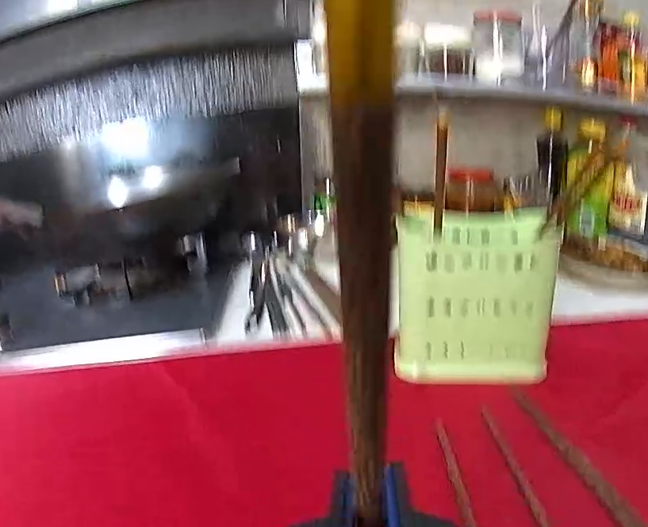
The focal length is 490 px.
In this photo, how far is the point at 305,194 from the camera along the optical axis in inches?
35.44

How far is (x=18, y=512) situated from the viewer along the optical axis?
0.269 metres

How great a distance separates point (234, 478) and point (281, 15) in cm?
74.6

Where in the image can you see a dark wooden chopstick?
(361, 229)

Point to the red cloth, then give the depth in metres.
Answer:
[126,466], 0.320 metres

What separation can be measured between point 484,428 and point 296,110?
677 mm

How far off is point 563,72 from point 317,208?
0.515 m

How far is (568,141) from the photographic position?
0.874 m

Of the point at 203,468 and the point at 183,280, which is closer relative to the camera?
the point at 203,468

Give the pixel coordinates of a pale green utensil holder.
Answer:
(472, 300)

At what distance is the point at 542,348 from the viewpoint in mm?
402

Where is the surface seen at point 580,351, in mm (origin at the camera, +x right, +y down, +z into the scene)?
(260, 81, 443)

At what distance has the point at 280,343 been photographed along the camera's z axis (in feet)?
1.637

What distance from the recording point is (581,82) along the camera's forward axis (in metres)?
0.778

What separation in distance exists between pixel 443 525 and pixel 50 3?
0.980 m

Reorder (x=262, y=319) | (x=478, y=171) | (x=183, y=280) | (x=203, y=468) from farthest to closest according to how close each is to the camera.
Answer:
(x=478, y=171), (x=183, y=280), (x=262, y=319), (x=203, y=468)

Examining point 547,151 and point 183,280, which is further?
point 547,151

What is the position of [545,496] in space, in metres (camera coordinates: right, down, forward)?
(0.142, 0.144, 0.264)

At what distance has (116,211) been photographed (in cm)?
54.0

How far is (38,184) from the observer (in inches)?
33.40
